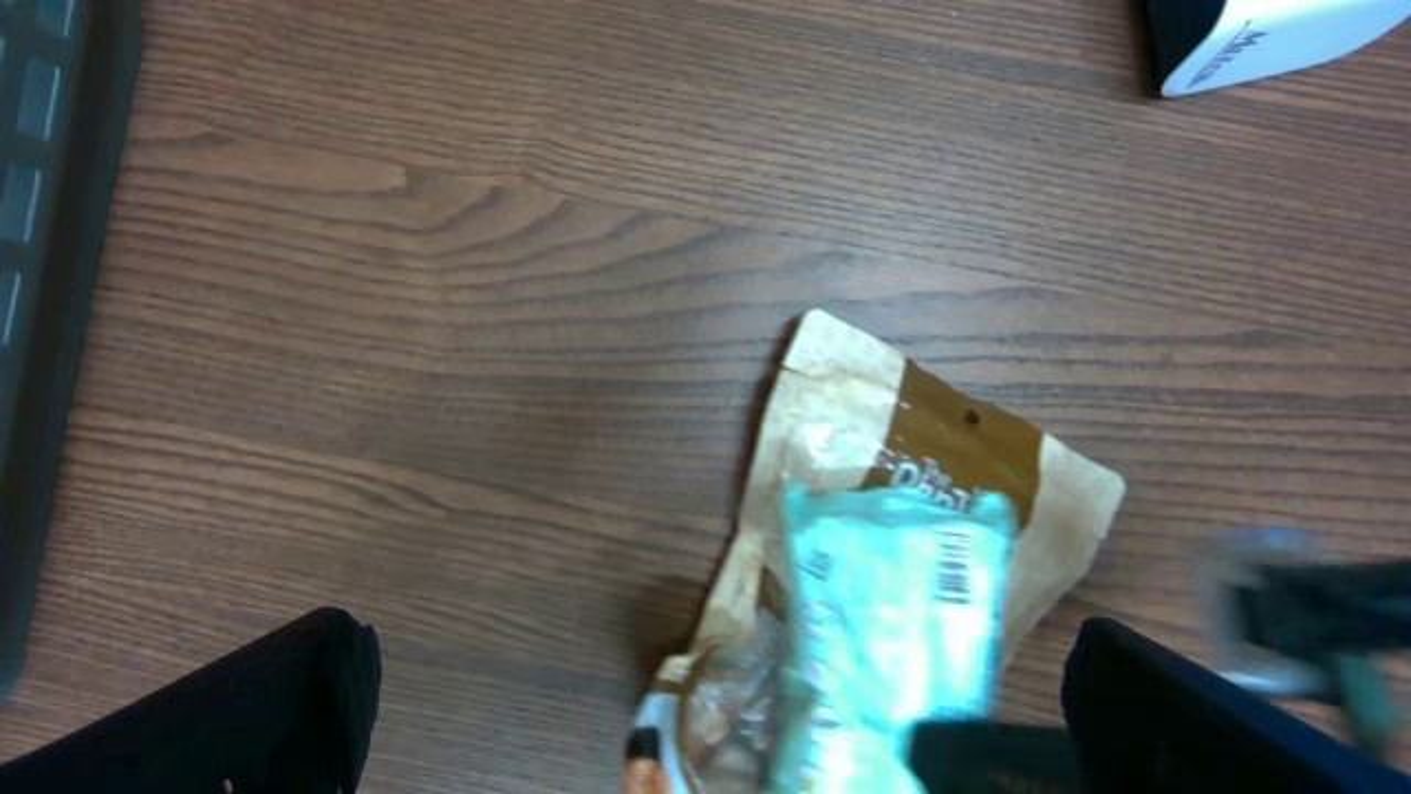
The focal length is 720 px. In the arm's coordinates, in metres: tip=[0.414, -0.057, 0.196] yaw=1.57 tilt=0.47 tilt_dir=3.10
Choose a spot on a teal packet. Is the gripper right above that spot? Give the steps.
Teal packet: pixel (894, 559)
Going straight down, the gripper lands at: (695, 488)
Error right in the image ≈ 0.066 m
Error up in the image ≈ -0.017 m
Image right, in the arm's axes = (cos(yaw), sin(yaw)) = (cos(1.57), sin(1.57)) = (0.001, 1.000)
Image up, in the arm's axes = (-sin(yaw), cos(yaw)) = (-1.000, 0.001)
Move = error right × image right + error up × image up = 0.066 × (0.001, 1.000) + (-0.017) × (-1.000, 0.001) = (0.017, 0.066) m
New position = tip + move = (0.414, -0.057) + (0.017, 0.066) = (0.431, 0.009) m
Distance to move = √(0.017² + 0.066²) = 0.068 m
Lined up (within 0.02 m)? 0.068 ≥ 0.02, so no
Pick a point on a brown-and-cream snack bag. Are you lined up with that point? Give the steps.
Brown-and-cream snack bag: pixel (869, 426)
Going straight down, the gripper lands at: (695, 488)
Error right in the image ≈ 0.063 m
Error up in the image ≈ 0.027 m
Image right, in the arm's axes = (cos(yaw), sin(yaw)) = (cos(1.57), sin(1.57)) = (0.001, 1.000)
Image up, in the arm's axes = (-sin(yaw), cos(yaw)) = (-1.000, 0.001)
Move = error right × image right + error up × image up = 0.063 × (0.001, 1.000) + 0.027 × (-1.000, 0.001) = (-0.027, 0.063) m
New position = tip + move = (0.414, -0.057) + (-0.027, 0.063) = (0.387, 0.006) m
Distance to move = √((-0.027)² + 0.063²) = 0.069 m
Lined up (within 0.02 m)? 0.069 ≥ 0.02, so no
